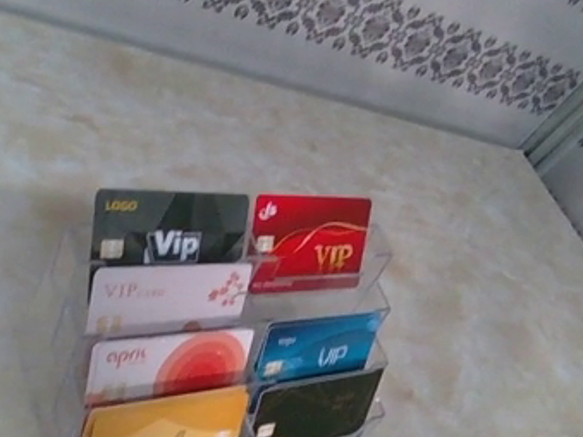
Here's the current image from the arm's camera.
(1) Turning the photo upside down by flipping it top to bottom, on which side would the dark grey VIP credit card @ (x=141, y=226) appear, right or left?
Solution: Left.
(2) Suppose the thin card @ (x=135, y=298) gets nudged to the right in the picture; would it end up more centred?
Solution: Yes.
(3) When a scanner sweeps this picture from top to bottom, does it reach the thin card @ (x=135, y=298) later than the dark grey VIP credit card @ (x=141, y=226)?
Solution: Yes.
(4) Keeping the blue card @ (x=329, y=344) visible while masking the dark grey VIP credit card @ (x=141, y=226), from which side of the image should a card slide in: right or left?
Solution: Left.
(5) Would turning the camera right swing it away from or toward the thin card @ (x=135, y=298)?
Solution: Away from.
